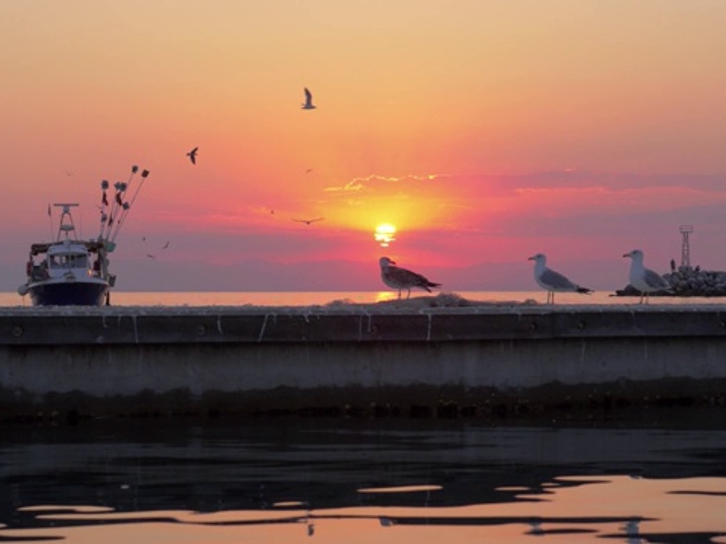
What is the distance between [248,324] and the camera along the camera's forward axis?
2410 centimetres

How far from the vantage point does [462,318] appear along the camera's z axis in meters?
25.0

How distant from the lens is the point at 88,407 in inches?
923

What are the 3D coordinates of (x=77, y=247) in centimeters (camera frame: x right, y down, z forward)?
(-1219, -107, 7025)

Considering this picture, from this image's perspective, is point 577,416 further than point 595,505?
Yes

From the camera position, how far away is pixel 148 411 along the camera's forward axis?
77.7 ft

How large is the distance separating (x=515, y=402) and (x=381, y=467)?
7.45 metres

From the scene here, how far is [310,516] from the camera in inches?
565

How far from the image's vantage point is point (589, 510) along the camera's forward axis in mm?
14612

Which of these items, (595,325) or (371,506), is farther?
(595,325)

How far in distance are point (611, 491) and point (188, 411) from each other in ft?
30.5

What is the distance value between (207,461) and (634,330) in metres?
9.70

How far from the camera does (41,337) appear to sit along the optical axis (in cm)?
2309

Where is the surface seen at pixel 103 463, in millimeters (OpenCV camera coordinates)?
(-2939, 2168, 18607)

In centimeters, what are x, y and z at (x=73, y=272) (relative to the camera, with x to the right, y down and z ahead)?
(-1193, 3, 6768)

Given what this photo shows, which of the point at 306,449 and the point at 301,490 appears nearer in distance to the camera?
the point at 301,490

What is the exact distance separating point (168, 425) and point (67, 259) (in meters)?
47.1

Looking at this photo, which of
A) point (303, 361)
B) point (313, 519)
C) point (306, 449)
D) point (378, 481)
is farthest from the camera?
point (303, 361)

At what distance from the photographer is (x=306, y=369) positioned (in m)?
24.6

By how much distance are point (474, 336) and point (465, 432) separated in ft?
9.67

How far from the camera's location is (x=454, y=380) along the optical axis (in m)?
25.2

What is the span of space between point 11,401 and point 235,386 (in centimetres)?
323

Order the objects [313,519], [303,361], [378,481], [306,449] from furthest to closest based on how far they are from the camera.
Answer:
[303,361] > [306,449] > [378,481] > [313,519]
